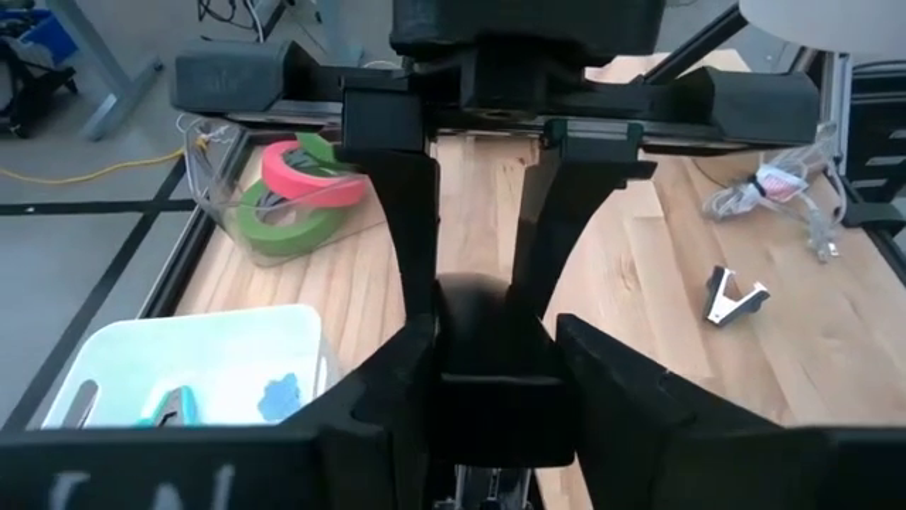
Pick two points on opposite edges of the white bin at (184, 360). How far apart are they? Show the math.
True size ≈ 20.7 cm
Edge pixels: (63, 385), (332, 359)
Apparent size = sqrt((332 - 63)^2 + (385 - 359)^2) = 270 px
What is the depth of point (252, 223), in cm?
48.8
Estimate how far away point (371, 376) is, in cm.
7.3
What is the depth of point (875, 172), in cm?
63.9
